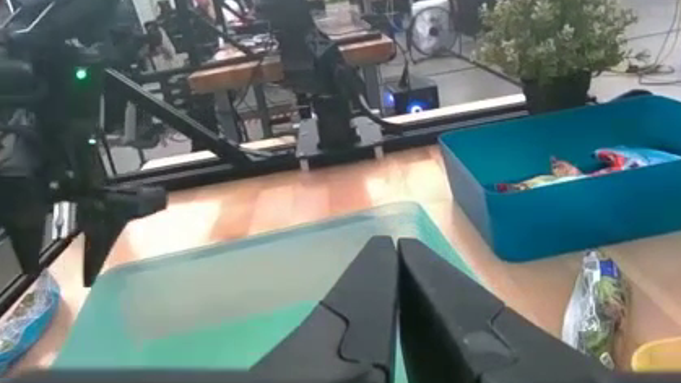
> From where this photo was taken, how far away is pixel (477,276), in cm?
about 43.9 cm
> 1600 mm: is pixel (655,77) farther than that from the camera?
yep
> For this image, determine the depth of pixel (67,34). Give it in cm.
about 43.8 cm
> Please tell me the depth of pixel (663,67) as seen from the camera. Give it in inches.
about 139.1 in
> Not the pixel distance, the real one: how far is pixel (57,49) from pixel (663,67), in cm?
about 402.8 cm
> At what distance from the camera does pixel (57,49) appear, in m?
about 0.437 m
